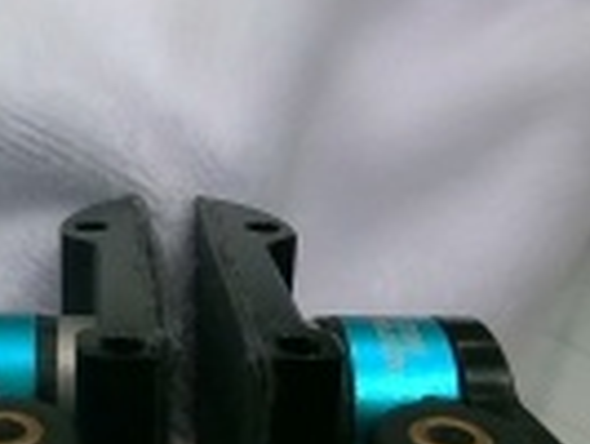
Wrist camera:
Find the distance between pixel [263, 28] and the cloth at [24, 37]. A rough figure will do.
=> 4 cm
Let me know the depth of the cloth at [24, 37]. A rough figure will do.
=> 13 cm
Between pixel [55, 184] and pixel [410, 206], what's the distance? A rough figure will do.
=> 6 cm
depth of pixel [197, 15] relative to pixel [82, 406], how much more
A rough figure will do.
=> 7 cm
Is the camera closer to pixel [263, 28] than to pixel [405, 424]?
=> no
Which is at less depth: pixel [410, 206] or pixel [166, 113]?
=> pixel [166, 113]
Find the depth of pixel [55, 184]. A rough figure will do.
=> 12 cm
